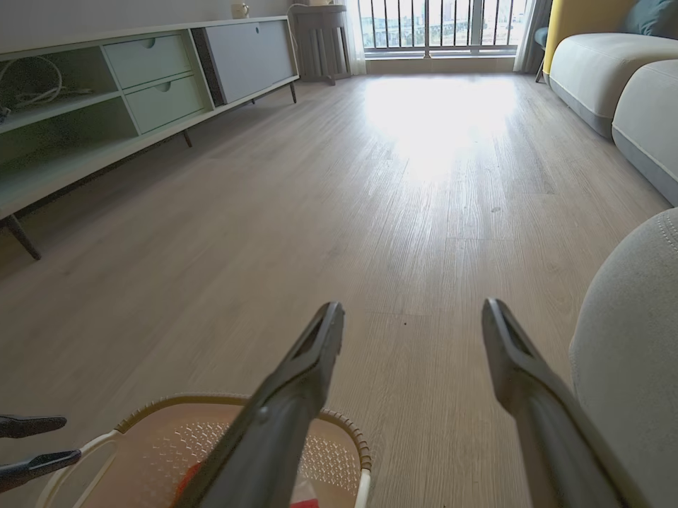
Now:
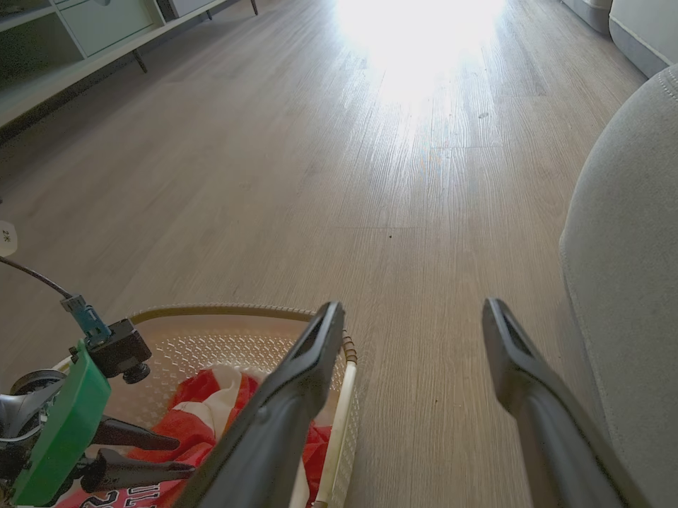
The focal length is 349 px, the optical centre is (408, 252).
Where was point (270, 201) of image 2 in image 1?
[293, 280]
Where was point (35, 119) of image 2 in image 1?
[83, 181]
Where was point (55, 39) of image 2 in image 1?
[116, 117]
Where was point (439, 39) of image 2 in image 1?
[457, 135]
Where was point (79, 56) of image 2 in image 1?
[134, 133]
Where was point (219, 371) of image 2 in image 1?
hidden
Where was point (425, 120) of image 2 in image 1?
[442, 210]
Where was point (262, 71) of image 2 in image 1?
[296, 153]
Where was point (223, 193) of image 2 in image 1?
[249, 269]
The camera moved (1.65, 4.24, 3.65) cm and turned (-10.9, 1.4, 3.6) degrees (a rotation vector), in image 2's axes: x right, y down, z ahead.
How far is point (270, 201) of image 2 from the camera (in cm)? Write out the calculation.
In image 1: (293, 280)
Lens distortion: small
Corrected for the turn = (293, 280) rotated by (10.9, -1.4, -3.6) degrees = (283, 221)
Parallax in y = 221 - 201 = 20 px
Pixels from centre = 221 - 252 = -31 px
Depth = (focal length * move down - pixels from centre * move ahead) / parallax = (349 * 4.24 - (-31) * 3.65) / 20 = (1479.76 - (-113.15)) / 20 = 1592.91 / 20 = 79.6 cm
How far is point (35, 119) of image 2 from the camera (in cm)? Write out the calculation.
In image 1: (83, 181)
Lens distortion: too large to triangulate
Depth ~ 127.8 cm
